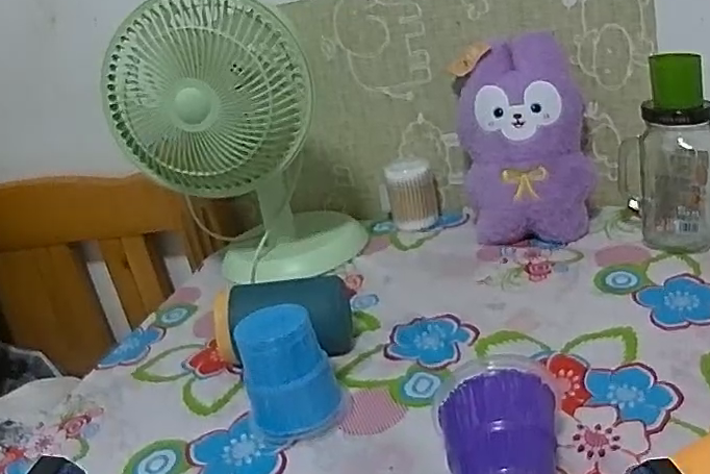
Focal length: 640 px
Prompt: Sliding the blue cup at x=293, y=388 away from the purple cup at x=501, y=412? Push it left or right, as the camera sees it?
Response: Left.

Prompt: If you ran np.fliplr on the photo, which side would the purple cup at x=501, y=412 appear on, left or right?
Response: Left.

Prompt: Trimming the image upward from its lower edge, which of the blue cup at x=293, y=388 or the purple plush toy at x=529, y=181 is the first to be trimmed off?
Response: The blue cup.

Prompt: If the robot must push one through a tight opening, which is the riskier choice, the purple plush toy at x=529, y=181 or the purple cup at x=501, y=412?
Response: The purple plush toy.

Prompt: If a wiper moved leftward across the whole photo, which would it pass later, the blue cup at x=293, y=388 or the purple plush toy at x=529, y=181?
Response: The blue cup.

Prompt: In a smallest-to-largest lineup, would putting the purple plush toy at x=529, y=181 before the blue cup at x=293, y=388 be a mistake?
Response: Yes.

